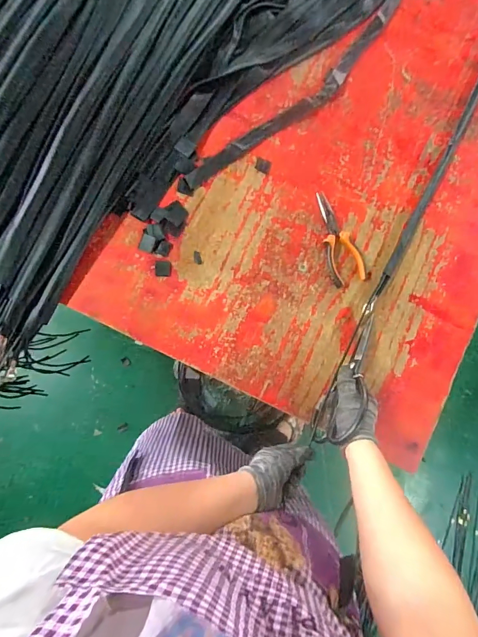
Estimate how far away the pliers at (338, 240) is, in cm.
64.4
